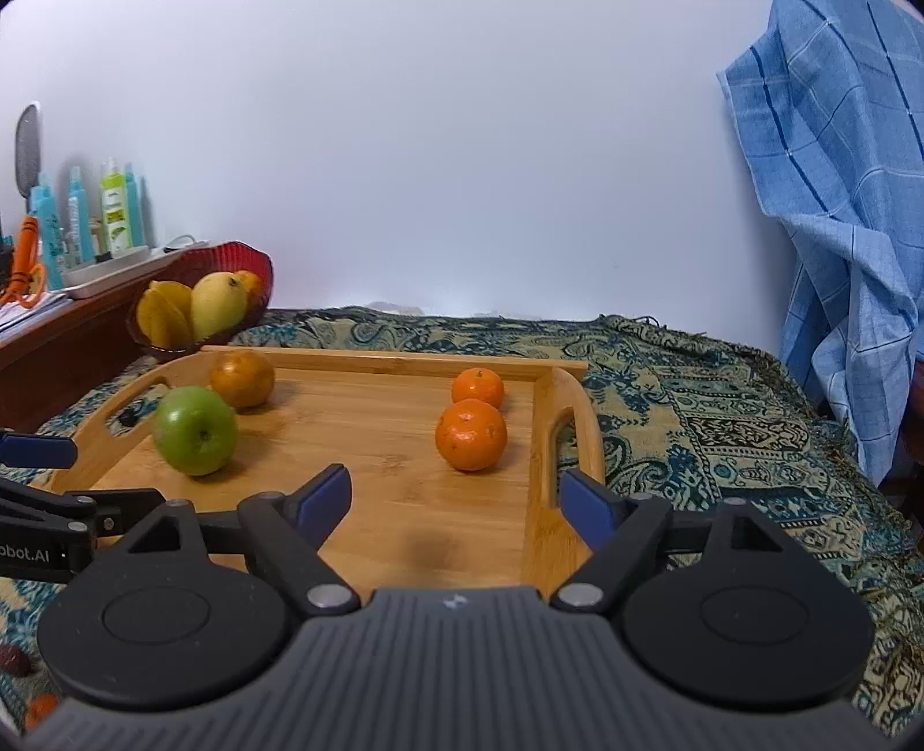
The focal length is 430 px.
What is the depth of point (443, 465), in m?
0.257
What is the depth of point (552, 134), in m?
0.523
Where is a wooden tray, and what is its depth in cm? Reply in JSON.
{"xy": [421, 523], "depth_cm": 21.5}
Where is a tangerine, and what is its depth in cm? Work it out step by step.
Position in the image: (469, 428)
Edges: (438, 422), (504, 448)
Size in pixels = √((504 - 438)² + (448 - 422)²) = 71 px
Actual size ≈ 4.1 cm
Distance = focal length × actual size / size in pixels = 430 × 4.1 / 71 = 24.8 cm
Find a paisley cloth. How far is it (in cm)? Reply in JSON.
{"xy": [700, 420], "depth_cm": 30.5}
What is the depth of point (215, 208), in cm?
66.4
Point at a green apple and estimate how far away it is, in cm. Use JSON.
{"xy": [194, 428], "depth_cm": 22.4}
